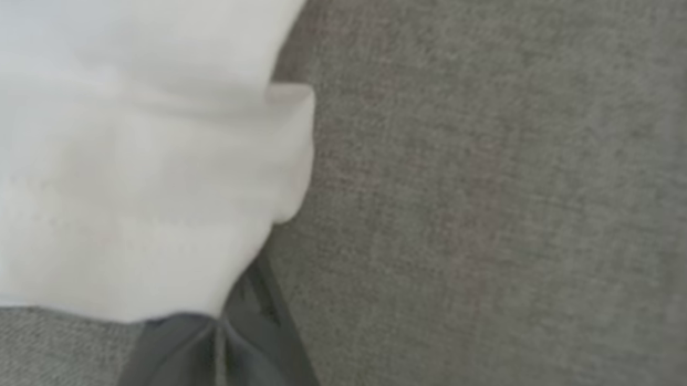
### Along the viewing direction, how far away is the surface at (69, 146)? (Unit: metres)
0.077

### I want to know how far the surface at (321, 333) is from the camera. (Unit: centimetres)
8.9

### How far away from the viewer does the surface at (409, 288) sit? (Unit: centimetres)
9.0

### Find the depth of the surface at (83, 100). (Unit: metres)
0.077

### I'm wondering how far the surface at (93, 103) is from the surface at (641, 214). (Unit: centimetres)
8.4

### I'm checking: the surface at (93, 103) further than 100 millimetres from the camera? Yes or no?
no

